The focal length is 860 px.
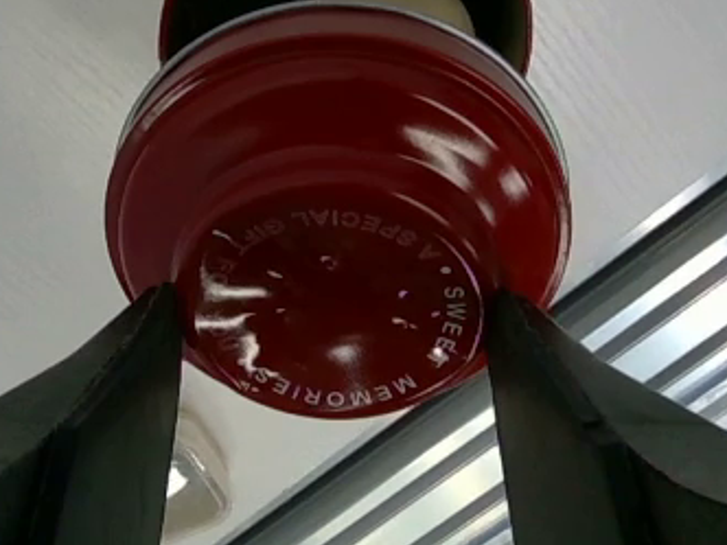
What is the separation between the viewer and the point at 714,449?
0.265 feet

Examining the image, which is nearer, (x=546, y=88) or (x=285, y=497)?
(x=546, y=88)

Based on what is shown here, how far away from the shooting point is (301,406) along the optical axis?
153 mm

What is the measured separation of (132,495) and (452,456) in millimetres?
293

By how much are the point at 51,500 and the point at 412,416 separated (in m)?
0.31

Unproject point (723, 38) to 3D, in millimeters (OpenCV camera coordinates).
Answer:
(129, -84, 300)

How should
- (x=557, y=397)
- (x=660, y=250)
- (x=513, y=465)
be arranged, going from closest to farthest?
(x=557, y=397) < (x=513, y=465) < (x=660, y=250)

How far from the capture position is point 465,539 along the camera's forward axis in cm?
41.1

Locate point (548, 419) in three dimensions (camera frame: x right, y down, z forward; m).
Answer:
(0.023, 0.018, 0.107)

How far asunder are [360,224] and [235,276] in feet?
0.07

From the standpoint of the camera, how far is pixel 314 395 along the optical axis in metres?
0.15

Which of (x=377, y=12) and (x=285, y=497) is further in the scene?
(x=285, y=497)

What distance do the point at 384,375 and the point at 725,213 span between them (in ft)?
0.79

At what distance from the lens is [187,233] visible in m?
0.14

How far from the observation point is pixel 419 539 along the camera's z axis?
408mm

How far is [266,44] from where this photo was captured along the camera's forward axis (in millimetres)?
130

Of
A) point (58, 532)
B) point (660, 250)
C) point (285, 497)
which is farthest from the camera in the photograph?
point (285, 497)

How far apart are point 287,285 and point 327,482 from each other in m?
0.27

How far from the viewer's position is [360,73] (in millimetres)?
128

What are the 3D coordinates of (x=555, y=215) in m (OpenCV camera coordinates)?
(0.032, -0.010, 0.144)

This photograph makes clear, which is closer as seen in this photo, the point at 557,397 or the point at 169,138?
the point at 557,397

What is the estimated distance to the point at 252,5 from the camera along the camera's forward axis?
0.20 metres
